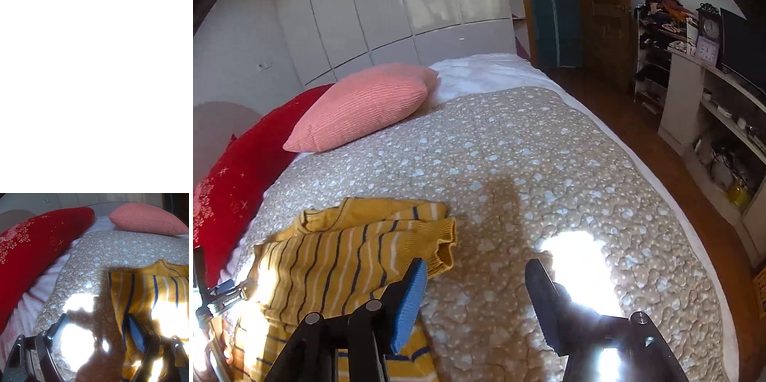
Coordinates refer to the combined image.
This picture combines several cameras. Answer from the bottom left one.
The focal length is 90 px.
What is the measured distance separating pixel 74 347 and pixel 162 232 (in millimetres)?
517

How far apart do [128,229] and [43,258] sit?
0.365 metres

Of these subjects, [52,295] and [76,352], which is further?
[52,295]

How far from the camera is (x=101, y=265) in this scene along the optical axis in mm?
218

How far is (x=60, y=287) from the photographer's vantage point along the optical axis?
0.195 meters

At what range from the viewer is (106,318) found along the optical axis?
13.5 centimetres

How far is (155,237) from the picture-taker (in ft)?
0.887

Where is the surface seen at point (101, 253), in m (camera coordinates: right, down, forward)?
(0.021, -0.099, 0.250)

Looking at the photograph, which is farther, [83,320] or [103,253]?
[103,253]

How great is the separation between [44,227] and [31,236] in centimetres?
5.8

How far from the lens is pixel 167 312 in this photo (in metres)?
0.100

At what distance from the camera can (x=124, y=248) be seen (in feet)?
0.813

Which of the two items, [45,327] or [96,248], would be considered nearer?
[45,327]

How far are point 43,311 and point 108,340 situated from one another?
0.140 metres

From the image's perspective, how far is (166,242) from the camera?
238 millimetres

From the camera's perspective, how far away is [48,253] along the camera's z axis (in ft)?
0.784

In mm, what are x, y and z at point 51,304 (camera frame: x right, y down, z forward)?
(-92, 35, 170)
